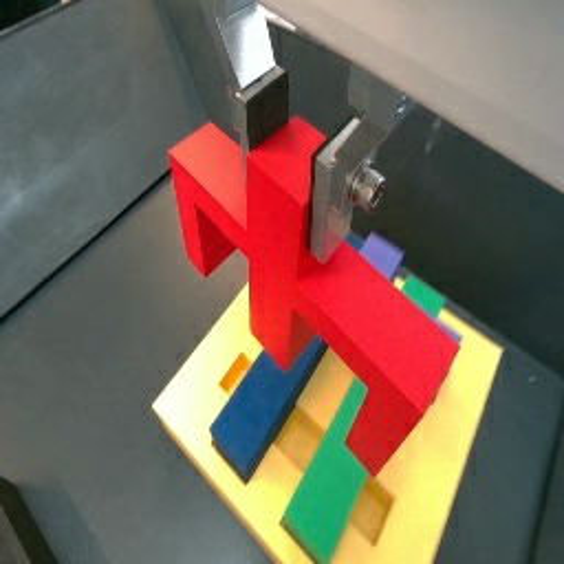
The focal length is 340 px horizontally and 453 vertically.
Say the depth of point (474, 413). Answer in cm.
29.3 cm
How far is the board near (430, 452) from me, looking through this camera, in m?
0.279 m
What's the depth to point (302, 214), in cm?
12.6 cm
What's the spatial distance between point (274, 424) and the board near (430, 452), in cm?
13.0 cm
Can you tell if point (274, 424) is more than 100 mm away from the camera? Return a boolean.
True
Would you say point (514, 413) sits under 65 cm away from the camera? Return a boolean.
True
